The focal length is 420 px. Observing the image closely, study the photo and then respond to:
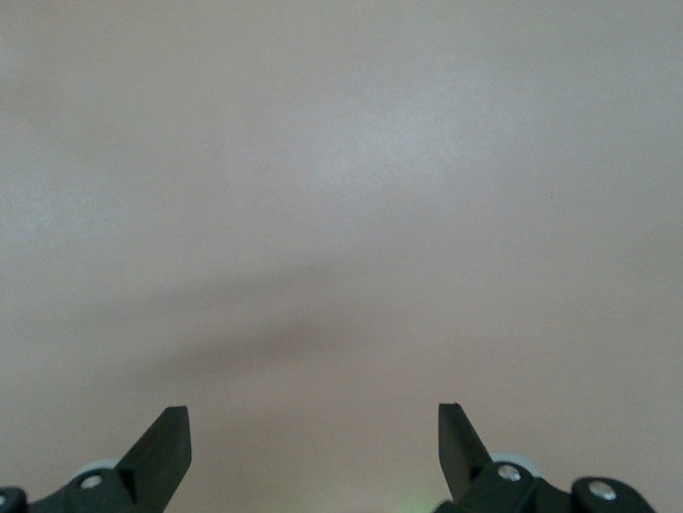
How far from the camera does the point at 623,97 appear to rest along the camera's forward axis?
606mm

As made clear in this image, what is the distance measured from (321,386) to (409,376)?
0.140 m

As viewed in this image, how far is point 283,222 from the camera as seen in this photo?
63.6 centimetres

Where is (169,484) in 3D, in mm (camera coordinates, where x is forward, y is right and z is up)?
(132, -54, -71)

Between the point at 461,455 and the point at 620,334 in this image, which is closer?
the point at 461,455

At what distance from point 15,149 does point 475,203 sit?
68.5 cm

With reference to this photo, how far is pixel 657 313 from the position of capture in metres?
0.654

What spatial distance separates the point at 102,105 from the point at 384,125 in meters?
0.410

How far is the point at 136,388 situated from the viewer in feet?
2.208

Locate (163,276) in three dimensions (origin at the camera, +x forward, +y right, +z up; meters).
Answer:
(0.648, -0.273, -0.030)

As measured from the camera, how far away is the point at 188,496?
2.292 feet

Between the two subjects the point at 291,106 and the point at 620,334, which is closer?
the point at 291,106

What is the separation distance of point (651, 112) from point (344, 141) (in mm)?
449

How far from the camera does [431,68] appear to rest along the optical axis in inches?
23.68

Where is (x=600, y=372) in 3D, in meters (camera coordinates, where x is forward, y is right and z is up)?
(0.669, 0.414, -0.185)

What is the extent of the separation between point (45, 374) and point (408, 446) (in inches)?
23.38

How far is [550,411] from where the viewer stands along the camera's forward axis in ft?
2.227

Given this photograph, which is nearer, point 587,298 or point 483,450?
point 483,450

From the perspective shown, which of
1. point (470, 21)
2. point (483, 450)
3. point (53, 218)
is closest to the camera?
point (483, 450)

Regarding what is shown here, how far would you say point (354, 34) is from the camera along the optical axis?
1.953ft

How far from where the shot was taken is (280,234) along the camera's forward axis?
2.095 feet

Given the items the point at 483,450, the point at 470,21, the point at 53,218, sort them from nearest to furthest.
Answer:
the point at 483,450, the point at 470,21, the point at 53,218

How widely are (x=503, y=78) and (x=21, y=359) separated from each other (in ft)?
2.796
